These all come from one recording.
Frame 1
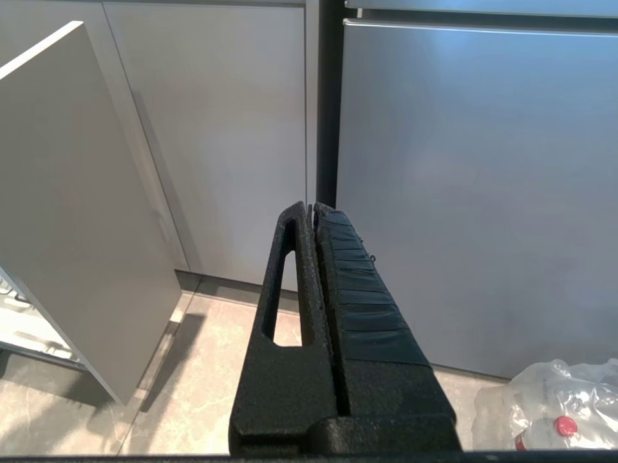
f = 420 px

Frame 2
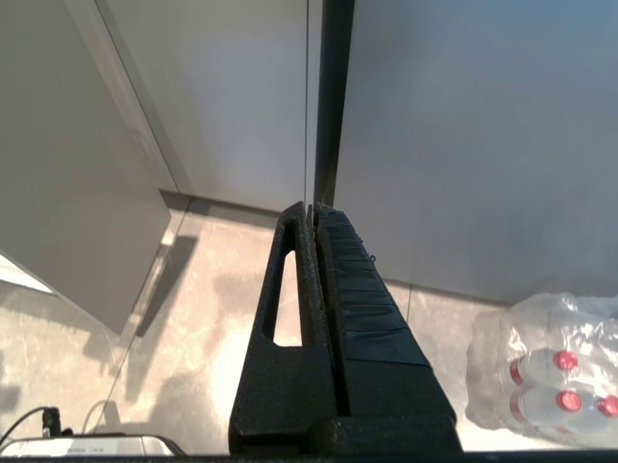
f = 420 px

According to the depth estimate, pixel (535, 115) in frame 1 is 519 mm from the camera.
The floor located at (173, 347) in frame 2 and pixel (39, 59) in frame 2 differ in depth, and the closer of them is pixel (39, 59) in frame 2.
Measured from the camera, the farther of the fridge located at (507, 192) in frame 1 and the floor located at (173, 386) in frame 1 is the floor.
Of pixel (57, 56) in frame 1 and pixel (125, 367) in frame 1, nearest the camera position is pixel (57, 56) in frame 1.
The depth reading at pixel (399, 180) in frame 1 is 622 mm.
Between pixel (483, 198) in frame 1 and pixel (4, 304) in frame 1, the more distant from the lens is pixel (4, 304) in frame 1.
